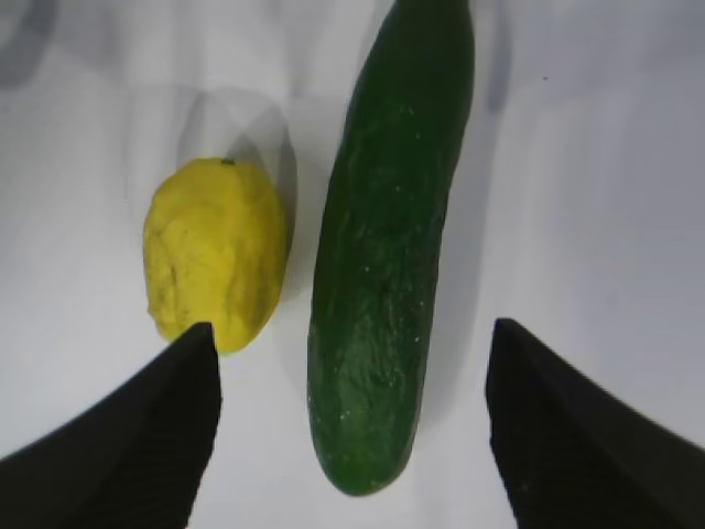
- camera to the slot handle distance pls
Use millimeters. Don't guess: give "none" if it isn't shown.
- none
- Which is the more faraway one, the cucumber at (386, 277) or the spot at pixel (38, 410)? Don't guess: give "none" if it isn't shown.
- The spot at pixel (38, 410)
